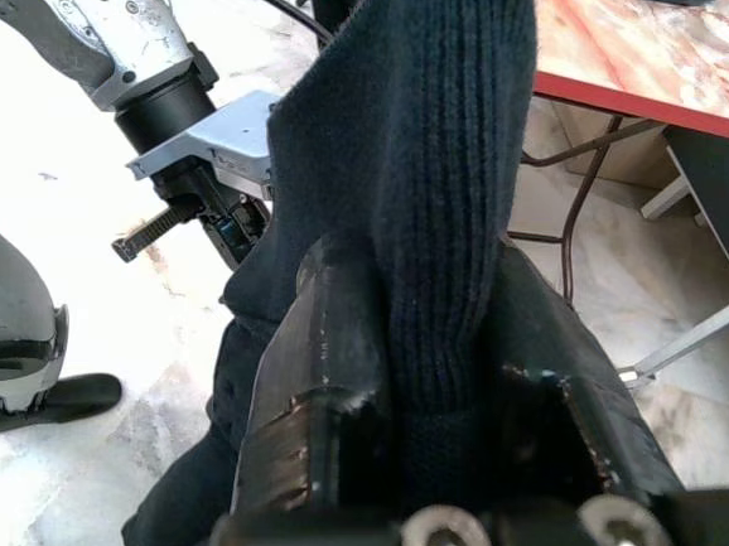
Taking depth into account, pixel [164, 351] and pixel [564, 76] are 76.7 cm apart.
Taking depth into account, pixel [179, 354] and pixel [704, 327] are 84.3 cm apart.
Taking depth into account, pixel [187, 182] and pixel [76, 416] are 68.5 cm apart.
